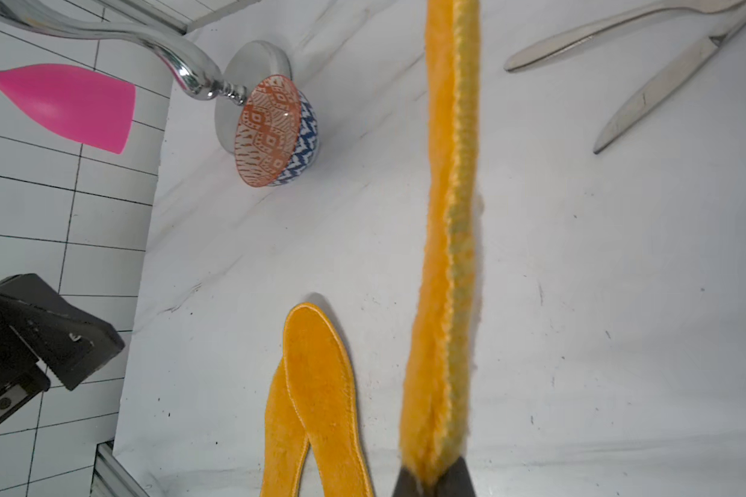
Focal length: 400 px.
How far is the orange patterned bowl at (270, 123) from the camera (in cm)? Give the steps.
Physical size: about 12.1 cm
Edges: (270, 76), (279, 184)
Apparent size = sqrt((279 - 270)^2 + (184 - 76)^2) = 108 px
Depth = focal length * physical size / apparent size = 400 * 12.1 / 108 = 44.8 cm
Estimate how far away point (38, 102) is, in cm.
43.7
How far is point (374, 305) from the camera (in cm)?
39.7
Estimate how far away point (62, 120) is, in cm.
45.3
